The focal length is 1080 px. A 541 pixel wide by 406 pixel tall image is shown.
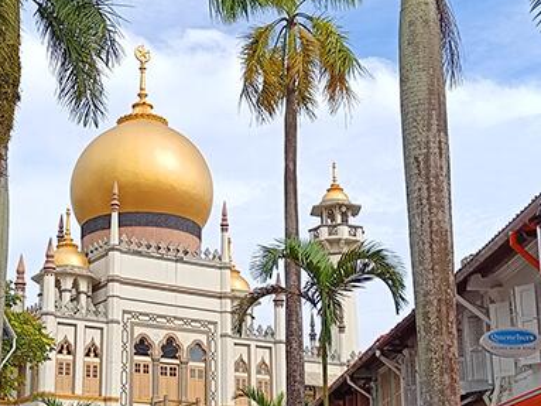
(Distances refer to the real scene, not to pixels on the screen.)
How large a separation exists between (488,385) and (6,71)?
12420 millimetres

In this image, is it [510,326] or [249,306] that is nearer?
[510,326]

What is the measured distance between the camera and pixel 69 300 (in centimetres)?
5454

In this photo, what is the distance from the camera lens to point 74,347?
52.4 m

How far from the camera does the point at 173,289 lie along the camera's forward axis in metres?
54.9

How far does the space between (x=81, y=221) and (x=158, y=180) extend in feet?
18.7

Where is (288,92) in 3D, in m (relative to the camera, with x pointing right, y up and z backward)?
(0.39, 2.48, -24.82)

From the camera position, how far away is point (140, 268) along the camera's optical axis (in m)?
54.3

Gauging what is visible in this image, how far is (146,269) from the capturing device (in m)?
54.4

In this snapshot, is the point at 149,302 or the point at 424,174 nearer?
the point at 424,174

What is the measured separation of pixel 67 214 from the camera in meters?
61.3

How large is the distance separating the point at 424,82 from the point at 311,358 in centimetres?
4583

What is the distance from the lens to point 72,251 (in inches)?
2224

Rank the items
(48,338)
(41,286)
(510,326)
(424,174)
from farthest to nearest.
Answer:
1. (41,286)
2. (48,338)
3. (510,326)
4. (424,174)

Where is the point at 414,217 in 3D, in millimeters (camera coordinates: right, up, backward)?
(1734, -180, -13431)

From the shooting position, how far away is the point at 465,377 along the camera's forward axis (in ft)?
81.2

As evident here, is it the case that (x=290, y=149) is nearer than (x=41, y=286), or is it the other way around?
(x=290, y=149)

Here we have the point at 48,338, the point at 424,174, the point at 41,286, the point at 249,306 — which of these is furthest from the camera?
the point at 41,286

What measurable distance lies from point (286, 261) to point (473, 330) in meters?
4.73

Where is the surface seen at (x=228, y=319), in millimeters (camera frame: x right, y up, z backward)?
(-2201, -6004, -55918)

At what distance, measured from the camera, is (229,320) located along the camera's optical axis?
5605cm

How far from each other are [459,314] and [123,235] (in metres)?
33.3

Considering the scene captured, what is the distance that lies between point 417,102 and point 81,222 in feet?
156
